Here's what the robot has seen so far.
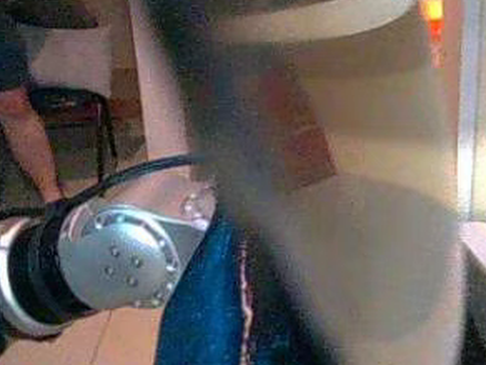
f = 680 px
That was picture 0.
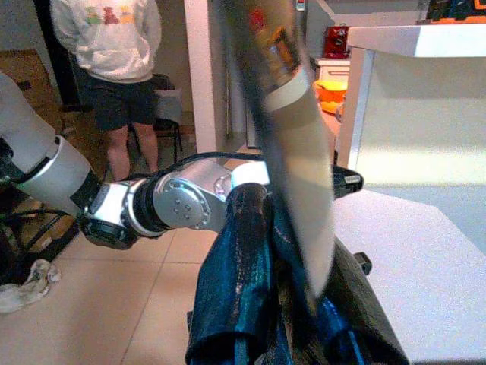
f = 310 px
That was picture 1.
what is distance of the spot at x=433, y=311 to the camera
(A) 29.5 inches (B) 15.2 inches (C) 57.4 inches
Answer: (B) 15.2 inches
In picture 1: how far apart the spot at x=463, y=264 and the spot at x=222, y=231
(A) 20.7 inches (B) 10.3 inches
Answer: (A) 20.7 inches
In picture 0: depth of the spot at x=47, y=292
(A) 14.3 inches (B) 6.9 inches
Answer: (A) 14.3 inches
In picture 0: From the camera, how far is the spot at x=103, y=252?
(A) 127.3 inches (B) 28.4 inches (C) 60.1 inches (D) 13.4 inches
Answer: (D) 13.4 inches
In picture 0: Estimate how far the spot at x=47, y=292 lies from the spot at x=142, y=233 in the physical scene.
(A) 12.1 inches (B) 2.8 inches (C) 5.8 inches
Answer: (B) 2.8 inches
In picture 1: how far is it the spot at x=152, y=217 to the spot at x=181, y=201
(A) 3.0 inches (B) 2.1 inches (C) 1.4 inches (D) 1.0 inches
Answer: (B) 2.1 inches
